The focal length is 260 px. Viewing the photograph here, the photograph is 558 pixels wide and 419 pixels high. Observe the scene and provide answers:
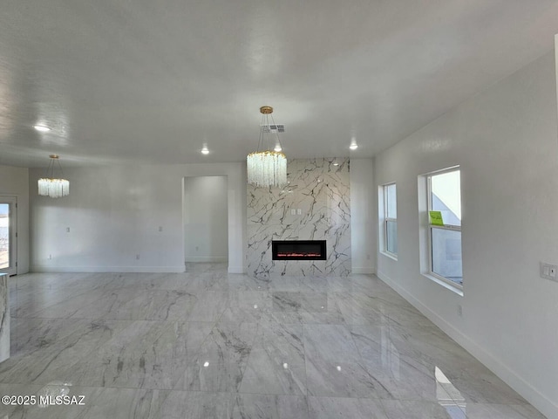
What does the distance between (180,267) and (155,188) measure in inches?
81.9

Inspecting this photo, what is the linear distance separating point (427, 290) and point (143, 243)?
6.29m

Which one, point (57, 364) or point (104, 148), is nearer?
point (57, 364)

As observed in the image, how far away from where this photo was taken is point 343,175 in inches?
238

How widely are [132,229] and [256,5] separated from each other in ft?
21.5

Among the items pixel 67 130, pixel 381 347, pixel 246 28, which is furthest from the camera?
pixel 67 130

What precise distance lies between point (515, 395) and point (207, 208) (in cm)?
732

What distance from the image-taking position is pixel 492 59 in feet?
6.55

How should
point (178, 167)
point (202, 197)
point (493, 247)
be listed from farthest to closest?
point (202, 197), point (178, 167), point (493, 247)

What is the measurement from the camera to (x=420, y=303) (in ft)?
12.5

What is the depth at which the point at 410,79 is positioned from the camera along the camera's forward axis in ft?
7.56

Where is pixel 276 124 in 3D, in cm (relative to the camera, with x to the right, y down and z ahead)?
(-3, -113, 346)

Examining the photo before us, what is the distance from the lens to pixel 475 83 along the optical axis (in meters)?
2.38

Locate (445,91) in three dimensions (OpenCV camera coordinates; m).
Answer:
(1.62, -1.15, 2.54)

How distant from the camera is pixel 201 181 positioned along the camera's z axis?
7.96 m

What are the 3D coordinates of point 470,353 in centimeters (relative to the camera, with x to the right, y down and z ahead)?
(200, 150, 273)

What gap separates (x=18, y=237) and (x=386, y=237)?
8.90 metres

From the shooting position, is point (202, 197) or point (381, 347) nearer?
point (381, 347)

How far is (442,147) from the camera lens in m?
3.19

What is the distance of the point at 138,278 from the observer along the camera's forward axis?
607cm

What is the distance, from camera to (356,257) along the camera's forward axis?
6.12 m

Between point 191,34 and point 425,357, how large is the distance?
3509 mm

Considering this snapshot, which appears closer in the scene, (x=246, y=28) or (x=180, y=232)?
(x=246, y=28)
